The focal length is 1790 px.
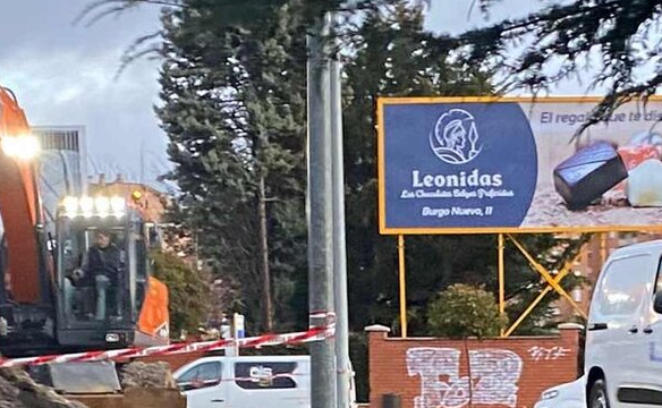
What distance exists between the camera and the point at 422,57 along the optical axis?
322 inches

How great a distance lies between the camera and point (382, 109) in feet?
124

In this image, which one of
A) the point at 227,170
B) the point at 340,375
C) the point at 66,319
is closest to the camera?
the point at 340,375

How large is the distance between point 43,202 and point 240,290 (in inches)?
1225

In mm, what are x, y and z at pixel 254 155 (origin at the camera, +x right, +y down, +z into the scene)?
(-2360, -1484, 55458)

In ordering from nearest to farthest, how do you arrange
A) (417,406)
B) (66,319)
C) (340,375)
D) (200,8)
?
(200,8)
(340,375)
(66,319)
(417,406)

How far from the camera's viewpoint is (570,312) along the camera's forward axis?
69.3 m

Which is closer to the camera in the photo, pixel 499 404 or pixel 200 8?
pixel 200 8

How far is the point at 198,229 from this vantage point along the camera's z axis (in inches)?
2247

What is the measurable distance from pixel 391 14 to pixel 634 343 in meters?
8.86

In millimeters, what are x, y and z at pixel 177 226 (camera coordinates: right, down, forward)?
(-4891, 705, 57180)

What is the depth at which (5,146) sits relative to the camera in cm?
2339

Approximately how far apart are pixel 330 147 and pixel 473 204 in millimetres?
21639

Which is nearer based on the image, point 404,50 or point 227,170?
point 404,50

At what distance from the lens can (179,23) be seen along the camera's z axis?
7676 millimetres

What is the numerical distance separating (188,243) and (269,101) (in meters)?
10.4

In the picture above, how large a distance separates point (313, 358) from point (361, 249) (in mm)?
34183

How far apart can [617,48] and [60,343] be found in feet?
59.9

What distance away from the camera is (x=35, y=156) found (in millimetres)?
24998

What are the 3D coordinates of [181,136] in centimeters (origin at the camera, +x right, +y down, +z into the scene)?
(-460, -208, 5547)

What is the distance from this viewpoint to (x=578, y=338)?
1516 inches

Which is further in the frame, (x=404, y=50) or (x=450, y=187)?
(x=450, y=187)

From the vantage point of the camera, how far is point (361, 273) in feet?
172
